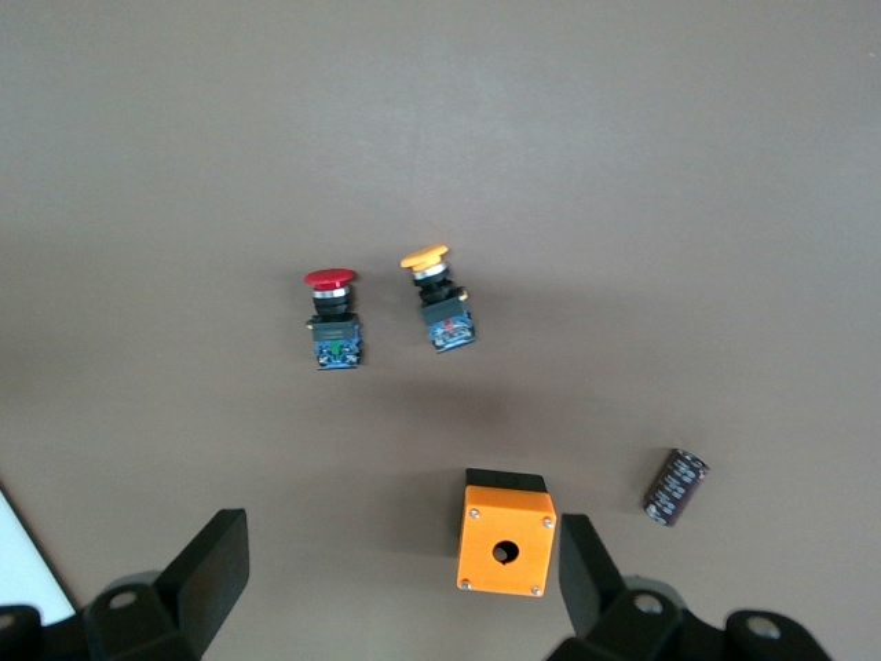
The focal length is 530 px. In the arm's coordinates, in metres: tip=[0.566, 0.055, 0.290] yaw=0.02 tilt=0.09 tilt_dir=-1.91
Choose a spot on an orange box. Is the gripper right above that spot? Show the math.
Orange box: at (505, 552)
Where the gripper would land: (437, 339)
Error right in the picture ≈ 0.054 m
Error up in the picture ≈ -0.174 m
Picture right, in the arm's axes = (cos(yaw), sin(yaw)) = (cos(0.02), sin(0.02)) = (1.000, 0.020)
Picture up, in the arm's axes = (-sin(yaw), cos(yaw)) = (-0.020, 1.000)
Move = error right · picture right + error up · picture up = 0.054 · (1.000, 0.020) + (-0.174) · (-0.020, 1.000) = (0.057, -0.173) m
New position = tip + move = (0.566, 0.055) + (0.057, -0.173) = (0.623, -0.118) m
Length of the move = √(0.057² + (-0.173)²) = 0.182 m
Lined up (within 0.02 m)? 0.182 ≥ 0.02, so no
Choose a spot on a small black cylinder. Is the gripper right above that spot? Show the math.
Small black cylinder: at (675, 486)
Where the gripper would land: (437, 339)
Error right in the picture ≈ 0.200 m
Error up in the picture ≈ -0.132 m
Picture right, in the arm's axes = (cos(yaw), sin(yaw)) = (cos(0.02), sin(0.02)) = (1.000, 0.020)
Picture up, in the arm's axes = (-sin(yaw), cos(yaw)) = (-0.020, 1.000)
Move = error right · picture right + error up · picture up = 0.200 · (1.000, 0.020) + (-0.132) · (-0.020, 1.000) = (0.203, -0.128) m
New position = tip + move = (0.566, 0.055) + (0.203, -0.128) = (0.769, -0.073) m
Length of the move = √(0.203² + (-0.128)²) = 0.240 m
Lined up (within 0.02 m)? 0.240 ≥ 0.02, so no
